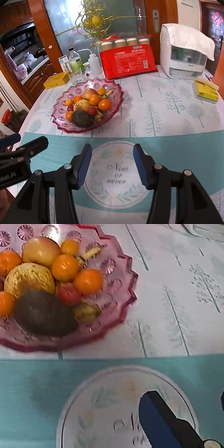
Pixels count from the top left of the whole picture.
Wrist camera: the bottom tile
The dark avocado at pixel (x=44, y=314) nearer to the lens than the apple at pixel (x=41, y=251)?
(A) Yes (B) No
Answer:
A
Point (x=3, y=227) nearer to the lens than the yellowish pear at pixel (x=34, y=280)?
(A) No (B) Yes
Answer:
A
Estimate the distance between the camera and point (x=46, y=377).
(A) 31.8cm (B) 76.4cm (C) 49.3cm (D) 20.5cm
Answer:
A
So how far is the yellowish pear at pixel (x=34, y=280) from the apple at pixel (x=41, y=251)?
(A) 5.6cm (B) 3.3cm
Answer:
A
depth of point (x=65, y=408)
(A) 7.3cm (B) 30.5cm (C) 14.9cm
Answer:
B
From the camera, how far is point (x=136, y=376)?
(A) 12.7cm (B) 21.2cm (C) 35.6cm (D) 59.8cm
Answer:
C
Estimate the real-world distance between point (x=53, y=267) and the dark avocado at pixel (x=44, y=314).
(A) 8.9cm (B) 18.9cm
Answer:
A
What's the distance to point (x=46, y=252) from the camera position?
(A) 17.7cm (B) 34.3cm
Answer:
B
